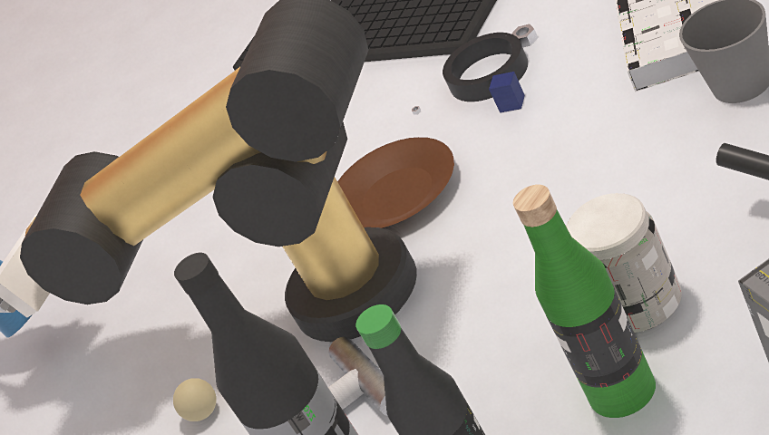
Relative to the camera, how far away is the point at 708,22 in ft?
5.026

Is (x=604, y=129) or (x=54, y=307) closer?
(x=604, y=129)

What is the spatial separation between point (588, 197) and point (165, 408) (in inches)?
18.95

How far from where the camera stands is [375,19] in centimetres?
191.3

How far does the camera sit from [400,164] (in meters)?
1.669

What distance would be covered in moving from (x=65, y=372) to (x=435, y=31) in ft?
1.980

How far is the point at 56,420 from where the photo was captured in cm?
159.0

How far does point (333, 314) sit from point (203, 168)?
20.7 cm

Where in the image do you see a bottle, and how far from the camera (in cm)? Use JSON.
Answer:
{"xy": [413, 381], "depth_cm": 114.7}

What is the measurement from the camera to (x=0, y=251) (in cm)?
190.3

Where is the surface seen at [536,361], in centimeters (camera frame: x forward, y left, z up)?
(136.1, -13.8, -13.1)

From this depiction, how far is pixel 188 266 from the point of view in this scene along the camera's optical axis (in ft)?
3.782

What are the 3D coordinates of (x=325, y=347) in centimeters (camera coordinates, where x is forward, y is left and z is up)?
(149.8, 6.0, -13.0)

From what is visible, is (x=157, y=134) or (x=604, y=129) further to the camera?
(x=604, y=129)

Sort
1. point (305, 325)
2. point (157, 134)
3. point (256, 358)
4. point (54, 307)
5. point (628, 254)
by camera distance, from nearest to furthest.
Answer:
point (256, 358) → point (628, 254) → point (157, 134) → point (305, 325) → point (54, 307)

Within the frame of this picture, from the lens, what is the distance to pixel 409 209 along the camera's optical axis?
1604 mm

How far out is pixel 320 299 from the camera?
150.0cm

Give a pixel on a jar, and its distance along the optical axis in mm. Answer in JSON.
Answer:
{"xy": [629, 256], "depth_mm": 1276}

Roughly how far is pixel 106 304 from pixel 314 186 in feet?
1.444
